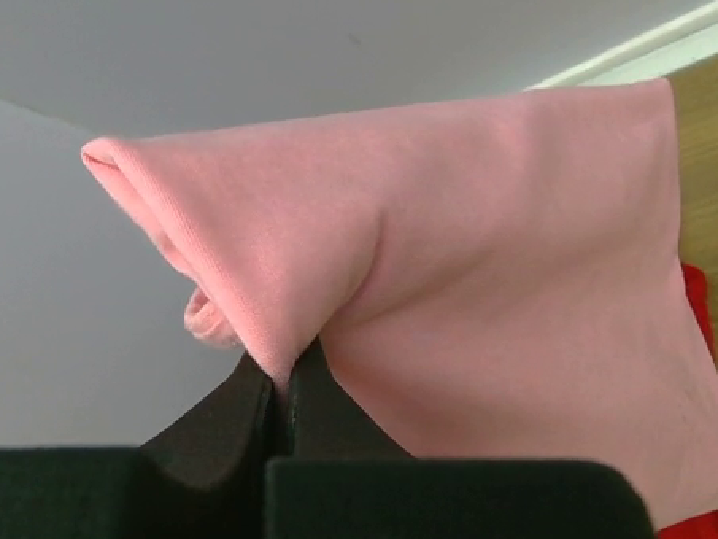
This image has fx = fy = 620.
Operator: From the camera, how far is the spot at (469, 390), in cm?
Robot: 17.3 cm
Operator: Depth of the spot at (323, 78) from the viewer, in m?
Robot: 0.452 m
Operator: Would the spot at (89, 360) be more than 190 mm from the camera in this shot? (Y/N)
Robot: Y
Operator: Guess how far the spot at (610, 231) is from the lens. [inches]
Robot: 7.8 in
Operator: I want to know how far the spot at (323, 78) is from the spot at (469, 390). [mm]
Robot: 333 mm
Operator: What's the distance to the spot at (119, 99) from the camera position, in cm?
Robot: 45.7 cm
